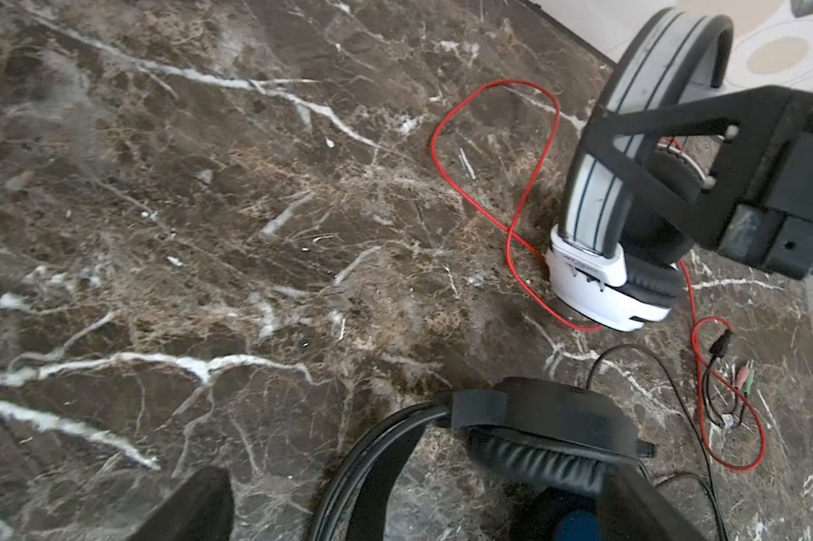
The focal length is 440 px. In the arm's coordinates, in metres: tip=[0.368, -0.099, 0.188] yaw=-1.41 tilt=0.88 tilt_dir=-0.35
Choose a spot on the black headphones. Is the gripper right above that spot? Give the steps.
Black headphones: pixel (538, 441)
Where the gripper would land: (243, 422)
Gap right in the image ≈ 0.140 m
Gap up in the image ≈ -0.011 m
Image right, in the arm's axes = (cos(yaw), sin(yaw)) = (cos(-1.41), sin(-1.41)) = (0.160, -0.987)
Image up, in the arm's axes = (-sin(yaw), cos(yaw)) = (0.987, 0.160)
Move = gap right · image right + gap up · image up = 0.140 · (0.160, -0.987) + (-0.011) · (0.987, 0.160) = (0.012, -0.140) m
New position = tip + move = (0.368, -0.099) + (0.012, -0.140) = (0.380, -0.239) m
Length of the move = √(0.012² + (-0.140)²) = 0.141 m
Lined up (within 0.02 m)? 0.141 ≥ 0.02, so no
